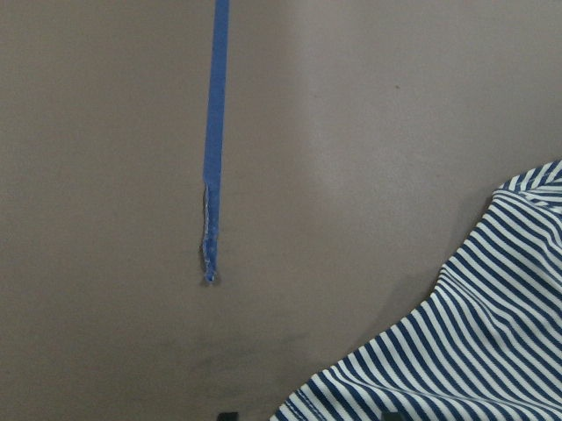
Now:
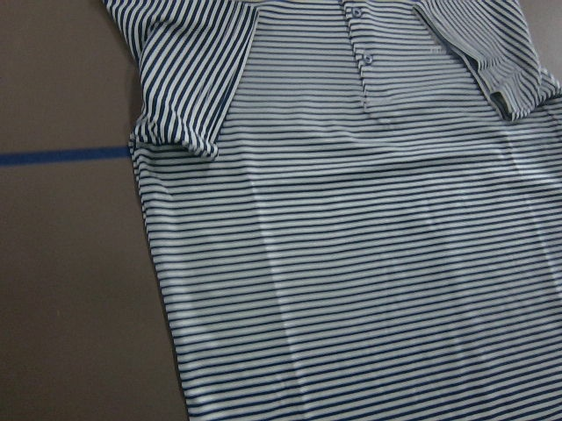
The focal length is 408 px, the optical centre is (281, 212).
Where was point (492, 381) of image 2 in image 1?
out of view
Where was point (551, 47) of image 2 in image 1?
out of view
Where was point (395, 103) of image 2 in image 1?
out of view
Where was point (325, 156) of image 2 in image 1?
out of view
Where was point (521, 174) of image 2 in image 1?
out of view
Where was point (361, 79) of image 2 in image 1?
out of view
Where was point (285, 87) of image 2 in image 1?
out of view
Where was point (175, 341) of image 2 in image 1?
out of view
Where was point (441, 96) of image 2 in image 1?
out of view
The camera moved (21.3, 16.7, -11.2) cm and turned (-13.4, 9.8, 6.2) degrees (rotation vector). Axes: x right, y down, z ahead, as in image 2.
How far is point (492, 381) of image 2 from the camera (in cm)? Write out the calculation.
Match in image 1: out of view, so can't triangulate
Depth by eye ~ 34.1 cm
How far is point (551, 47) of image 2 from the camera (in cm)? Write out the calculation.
Match in image 1: out of view, so can't triangulate
Depth by eye ~ 46.4 cm
